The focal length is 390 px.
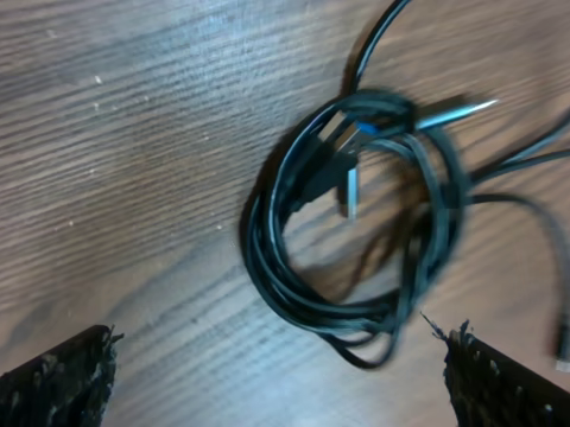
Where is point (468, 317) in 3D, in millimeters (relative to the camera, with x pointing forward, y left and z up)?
(222, -107, -60)

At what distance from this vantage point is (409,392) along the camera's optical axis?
225mm

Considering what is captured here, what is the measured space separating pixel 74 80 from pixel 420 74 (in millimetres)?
154

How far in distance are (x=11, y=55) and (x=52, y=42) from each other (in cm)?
1.6

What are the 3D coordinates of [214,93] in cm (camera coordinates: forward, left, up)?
(16.7, 3.0, 5.2)

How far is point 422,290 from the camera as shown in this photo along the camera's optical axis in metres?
0.192

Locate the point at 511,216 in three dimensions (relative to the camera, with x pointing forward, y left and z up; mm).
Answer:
(214, -126, -2)

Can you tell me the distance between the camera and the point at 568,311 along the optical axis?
0.238 meters

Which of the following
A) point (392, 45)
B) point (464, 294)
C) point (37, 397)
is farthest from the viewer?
point (464, 294)

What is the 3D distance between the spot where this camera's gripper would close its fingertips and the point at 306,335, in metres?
0.112

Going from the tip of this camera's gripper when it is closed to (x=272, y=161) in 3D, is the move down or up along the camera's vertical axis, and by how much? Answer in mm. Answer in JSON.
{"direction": "up", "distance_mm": 58}

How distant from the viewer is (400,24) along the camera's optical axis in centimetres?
17.8

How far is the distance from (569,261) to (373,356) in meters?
0.133

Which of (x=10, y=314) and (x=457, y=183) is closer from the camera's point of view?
(x=10, y=314)

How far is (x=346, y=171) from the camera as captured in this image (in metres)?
0.181

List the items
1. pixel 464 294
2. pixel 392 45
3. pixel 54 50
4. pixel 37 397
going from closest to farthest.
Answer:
pixel 37 397 → pixel 54 50 → pixel 392 45 → pixel 464 294

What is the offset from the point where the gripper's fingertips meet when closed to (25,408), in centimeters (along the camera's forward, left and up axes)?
(-3.1, 4.3, 0.1)

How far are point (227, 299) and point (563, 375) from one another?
0.229 metres

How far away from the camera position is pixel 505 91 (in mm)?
196

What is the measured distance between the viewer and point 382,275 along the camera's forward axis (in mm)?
204

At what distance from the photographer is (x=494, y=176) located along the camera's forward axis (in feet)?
0.674

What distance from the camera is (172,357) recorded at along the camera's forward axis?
18.9 centimetres

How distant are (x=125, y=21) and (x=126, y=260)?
0.100 metres

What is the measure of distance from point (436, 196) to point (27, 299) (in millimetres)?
195

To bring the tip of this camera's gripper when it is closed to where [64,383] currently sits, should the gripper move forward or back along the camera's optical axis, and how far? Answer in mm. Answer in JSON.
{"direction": "back", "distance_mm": 20}

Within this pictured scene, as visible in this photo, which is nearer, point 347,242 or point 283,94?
point 283,94

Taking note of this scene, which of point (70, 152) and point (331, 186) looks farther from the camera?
point (331, 186)
